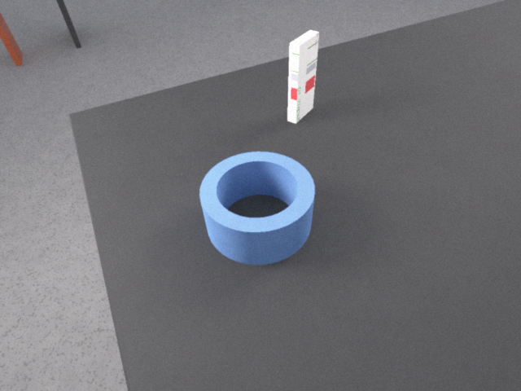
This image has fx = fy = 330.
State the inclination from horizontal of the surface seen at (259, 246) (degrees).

90°

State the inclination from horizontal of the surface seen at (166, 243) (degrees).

0°

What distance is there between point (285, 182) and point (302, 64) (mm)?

169 mm

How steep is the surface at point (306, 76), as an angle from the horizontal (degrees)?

90°

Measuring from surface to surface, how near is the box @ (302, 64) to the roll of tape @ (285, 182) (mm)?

130 mm

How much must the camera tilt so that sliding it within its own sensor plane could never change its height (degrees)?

45°

